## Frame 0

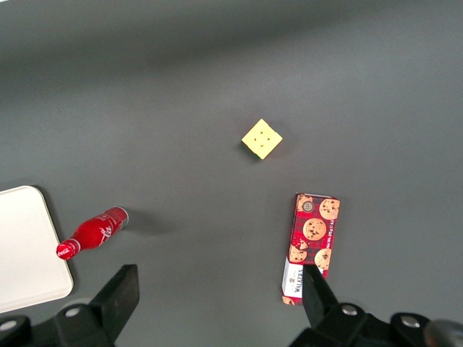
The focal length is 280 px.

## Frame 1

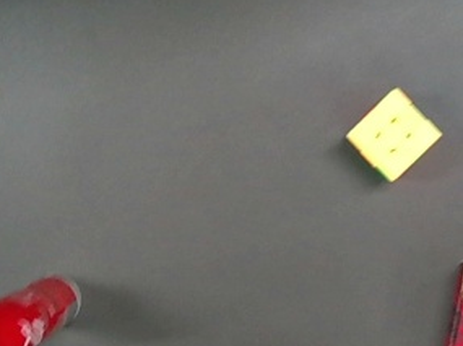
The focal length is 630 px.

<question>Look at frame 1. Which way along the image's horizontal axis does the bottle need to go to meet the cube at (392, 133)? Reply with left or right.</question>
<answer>right</answer>
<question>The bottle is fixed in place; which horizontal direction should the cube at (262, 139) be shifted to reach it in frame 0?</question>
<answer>left</answer>
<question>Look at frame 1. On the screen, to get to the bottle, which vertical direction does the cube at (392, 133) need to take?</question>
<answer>down</answer>
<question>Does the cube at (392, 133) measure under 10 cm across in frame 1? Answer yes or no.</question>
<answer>yes</answer>
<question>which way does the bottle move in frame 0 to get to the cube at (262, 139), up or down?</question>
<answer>up</answer>
